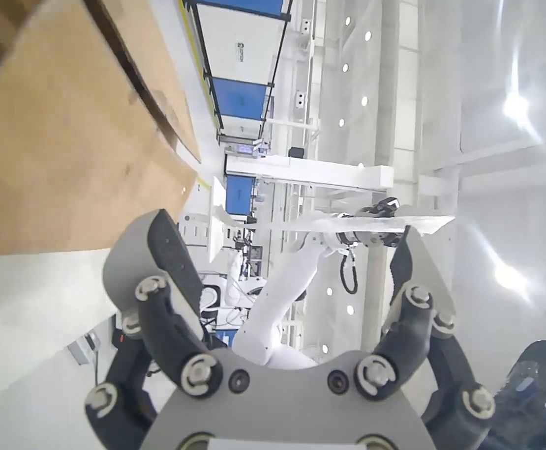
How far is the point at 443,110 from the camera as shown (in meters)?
6.05

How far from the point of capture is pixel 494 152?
16.082 feet

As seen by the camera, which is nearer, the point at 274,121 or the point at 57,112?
the point at 57,112

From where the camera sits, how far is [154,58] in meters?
0.21

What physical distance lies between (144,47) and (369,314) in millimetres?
8322

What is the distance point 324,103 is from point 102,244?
351.29 inches

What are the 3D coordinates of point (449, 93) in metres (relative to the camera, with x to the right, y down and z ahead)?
(4.810, -3.599, 5.759)

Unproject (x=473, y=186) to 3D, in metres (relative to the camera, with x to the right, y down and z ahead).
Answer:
(5.109, -0.978, 5.479)

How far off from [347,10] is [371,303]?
32.294 ft

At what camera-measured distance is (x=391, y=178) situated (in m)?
6.83

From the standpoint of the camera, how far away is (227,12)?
236.6 cm

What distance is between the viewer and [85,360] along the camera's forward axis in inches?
54.72

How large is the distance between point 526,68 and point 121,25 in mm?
7232

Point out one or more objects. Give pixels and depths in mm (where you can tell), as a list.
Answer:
- strip (362, 225)
- box wall (66, 152): 127 mm

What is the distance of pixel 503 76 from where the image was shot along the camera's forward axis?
14.422 ft

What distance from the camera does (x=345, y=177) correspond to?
720.8 centimetres

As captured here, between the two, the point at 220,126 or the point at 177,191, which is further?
the point at 220,126

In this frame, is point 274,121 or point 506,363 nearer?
point 506,363
